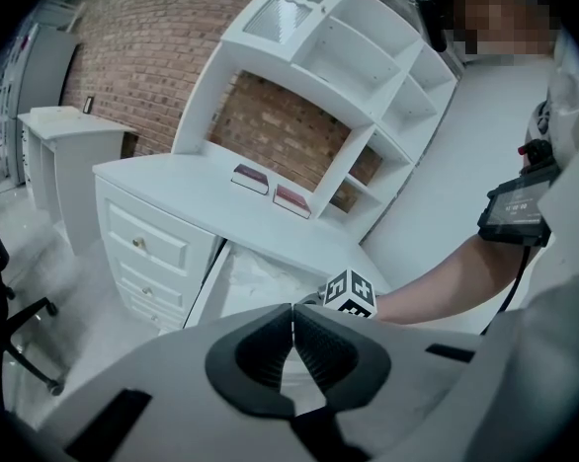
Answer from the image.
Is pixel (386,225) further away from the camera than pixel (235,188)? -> yep
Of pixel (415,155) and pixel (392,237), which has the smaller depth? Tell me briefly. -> pixel (415,155)
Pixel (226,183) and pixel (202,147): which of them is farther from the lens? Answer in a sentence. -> That's pixel (202,147).
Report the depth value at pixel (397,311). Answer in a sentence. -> I'd say 20.5 centimeters.
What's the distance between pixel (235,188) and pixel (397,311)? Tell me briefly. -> About 59.0 centimeters apart.
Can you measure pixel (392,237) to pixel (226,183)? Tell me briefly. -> approx 104.6 centimeters
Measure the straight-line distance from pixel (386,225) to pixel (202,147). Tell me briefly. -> Best guess: 131.1 centimeters.
